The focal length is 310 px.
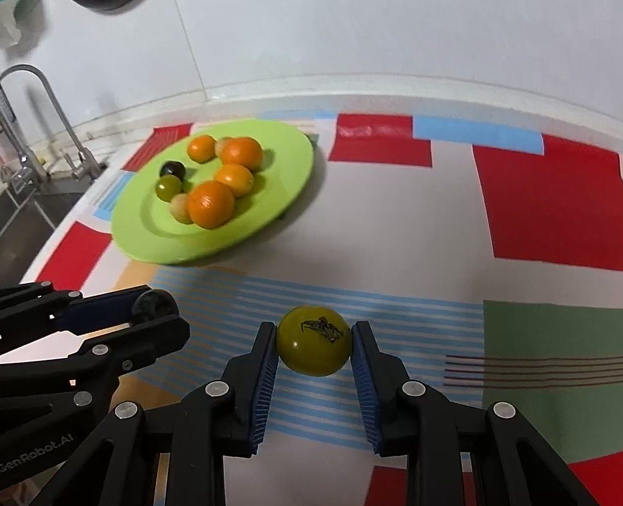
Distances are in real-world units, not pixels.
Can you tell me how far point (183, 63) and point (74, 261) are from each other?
0.940ft

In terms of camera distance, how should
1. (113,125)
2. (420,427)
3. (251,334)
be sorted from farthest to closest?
(113,125)
(251,334)
(420,427)

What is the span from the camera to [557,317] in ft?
0.513

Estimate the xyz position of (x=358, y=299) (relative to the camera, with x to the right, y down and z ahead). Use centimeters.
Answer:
(3.0, 3.0, 19.6)

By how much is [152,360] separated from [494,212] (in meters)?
0.258

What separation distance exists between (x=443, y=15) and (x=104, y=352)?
1.209 feet

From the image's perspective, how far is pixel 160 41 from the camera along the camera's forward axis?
0.306m

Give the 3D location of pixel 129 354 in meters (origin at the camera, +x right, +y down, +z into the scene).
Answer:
(-0.074, 0.042, 0.106)

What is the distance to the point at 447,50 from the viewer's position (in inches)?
9.78

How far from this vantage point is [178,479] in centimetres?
4.5

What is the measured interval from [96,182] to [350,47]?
40.5 centimetres

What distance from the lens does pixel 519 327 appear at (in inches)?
6.31

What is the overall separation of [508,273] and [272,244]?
0.178 metres

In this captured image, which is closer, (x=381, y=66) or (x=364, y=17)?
(x=364, y=17)

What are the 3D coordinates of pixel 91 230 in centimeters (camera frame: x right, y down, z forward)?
(-25.7, -2.5, 29.2)

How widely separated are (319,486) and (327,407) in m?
0.046

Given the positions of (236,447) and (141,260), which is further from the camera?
(141,260)

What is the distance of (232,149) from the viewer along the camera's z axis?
0.892 ft

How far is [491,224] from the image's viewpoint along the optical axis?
0.706 feet

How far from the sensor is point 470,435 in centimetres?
6.1

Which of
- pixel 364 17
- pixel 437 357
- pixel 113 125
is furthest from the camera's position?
pixel 113 125

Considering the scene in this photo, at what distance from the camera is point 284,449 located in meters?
0.141

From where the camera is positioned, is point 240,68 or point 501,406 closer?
point 501,406
